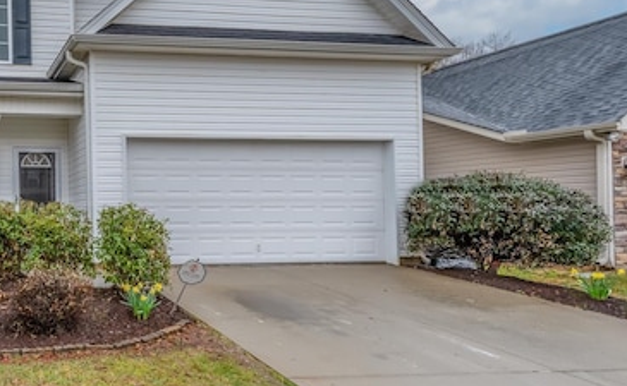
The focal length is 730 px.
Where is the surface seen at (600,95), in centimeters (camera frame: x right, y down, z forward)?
(551, -191, 1467)

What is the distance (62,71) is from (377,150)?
550 centimetres

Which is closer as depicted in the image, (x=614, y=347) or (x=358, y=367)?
(x=358, y=367)

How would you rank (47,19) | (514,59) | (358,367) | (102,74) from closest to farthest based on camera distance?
(358,367) → (102,74) → (47,19) → (514,59)

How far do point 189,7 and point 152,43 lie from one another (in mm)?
1343

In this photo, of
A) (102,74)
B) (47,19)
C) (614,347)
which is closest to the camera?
(614,347)

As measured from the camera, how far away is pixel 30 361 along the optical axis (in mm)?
5994

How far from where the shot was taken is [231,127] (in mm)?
11439

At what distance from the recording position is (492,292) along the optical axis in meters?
10.2

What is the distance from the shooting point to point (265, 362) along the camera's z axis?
20.5 ft

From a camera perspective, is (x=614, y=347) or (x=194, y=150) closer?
(x=614, y=347)

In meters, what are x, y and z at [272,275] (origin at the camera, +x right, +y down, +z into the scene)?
(-0.61, 1.19, 10.81)

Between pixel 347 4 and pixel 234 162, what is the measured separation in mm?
3394

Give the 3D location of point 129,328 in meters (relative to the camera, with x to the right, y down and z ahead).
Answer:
(-1.78, 1.31, 7.10)

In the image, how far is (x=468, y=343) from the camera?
285 inches

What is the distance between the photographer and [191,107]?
36.8ft

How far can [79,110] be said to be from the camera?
38.6 ft

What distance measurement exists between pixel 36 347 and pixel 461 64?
60.6 feet

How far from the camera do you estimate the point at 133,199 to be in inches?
440

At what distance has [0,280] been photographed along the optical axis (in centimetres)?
852

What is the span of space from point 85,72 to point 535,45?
13123 millimetres

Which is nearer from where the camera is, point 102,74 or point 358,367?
point 358,367

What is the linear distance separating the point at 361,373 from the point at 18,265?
15.0ft
